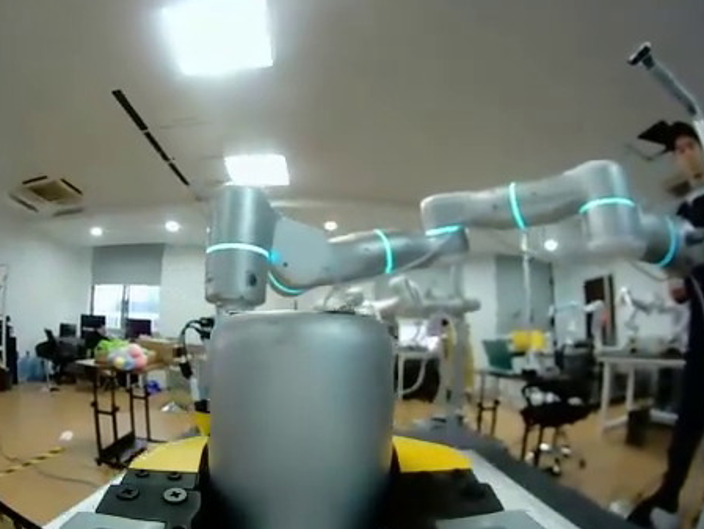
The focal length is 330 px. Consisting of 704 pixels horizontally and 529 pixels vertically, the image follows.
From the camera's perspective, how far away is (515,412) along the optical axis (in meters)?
3.229

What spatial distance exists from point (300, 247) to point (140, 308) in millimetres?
5028

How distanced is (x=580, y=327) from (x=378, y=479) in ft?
18.594

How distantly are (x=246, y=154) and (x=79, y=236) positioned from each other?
3611 millimetres

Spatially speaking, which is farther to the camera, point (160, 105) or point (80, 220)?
point (80, 220)

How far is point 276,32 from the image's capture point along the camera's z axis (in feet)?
5.215

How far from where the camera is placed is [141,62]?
1554 mm

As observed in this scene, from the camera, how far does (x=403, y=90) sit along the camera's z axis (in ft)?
7.129

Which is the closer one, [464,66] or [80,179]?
[464,66]

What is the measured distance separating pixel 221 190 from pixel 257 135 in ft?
8.100

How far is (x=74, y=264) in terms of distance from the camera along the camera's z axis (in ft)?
13.485

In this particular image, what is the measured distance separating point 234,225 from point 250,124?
94.47 inches

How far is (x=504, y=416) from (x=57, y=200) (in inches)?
238.87

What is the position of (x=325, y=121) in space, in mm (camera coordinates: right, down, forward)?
(-186, -1172, 2540)

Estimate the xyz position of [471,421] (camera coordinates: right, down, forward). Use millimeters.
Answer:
(1085, 1325, 2544)

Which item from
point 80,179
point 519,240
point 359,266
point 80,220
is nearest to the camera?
point 359,266

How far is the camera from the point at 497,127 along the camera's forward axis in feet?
8.169

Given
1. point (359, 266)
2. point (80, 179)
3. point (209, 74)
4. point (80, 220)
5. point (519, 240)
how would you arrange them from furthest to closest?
point (519, 240) > point (80, 220) > point (80, 179) > point (209, 74) > point (359, 266)

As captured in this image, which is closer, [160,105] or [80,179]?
[160,105]

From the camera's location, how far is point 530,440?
231.0cm

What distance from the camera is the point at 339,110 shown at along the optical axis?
94.90 inches

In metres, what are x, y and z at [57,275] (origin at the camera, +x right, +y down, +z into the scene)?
(-4.611, 0.039, 3.724)

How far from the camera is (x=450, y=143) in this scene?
281.0cm
